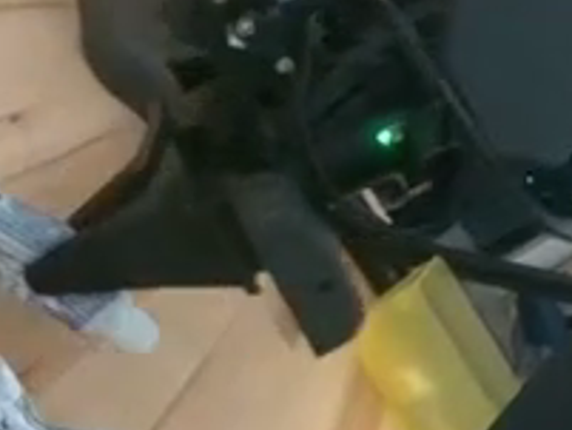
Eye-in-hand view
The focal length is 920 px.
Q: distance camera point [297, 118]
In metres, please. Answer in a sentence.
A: The distance from the camera to point [297, 118] is 0.340 m.
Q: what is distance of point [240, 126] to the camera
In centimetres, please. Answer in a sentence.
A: From where the picture was taken, point [240, 126] is about 35.3 cm away.
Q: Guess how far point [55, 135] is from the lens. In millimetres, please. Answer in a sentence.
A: From the viewpoint of this photo, point [55, 135] is 501 mm away.
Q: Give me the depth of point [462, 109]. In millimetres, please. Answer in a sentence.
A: The distance from the camera to point [462, 109] is 293 mm.
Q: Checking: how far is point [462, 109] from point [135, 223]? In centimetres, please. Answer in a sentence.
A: As the crow flies, point [462, 109] to point [135, 223] is 13.1 cm.
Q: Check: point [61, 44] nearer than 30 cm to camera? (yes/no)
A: No.
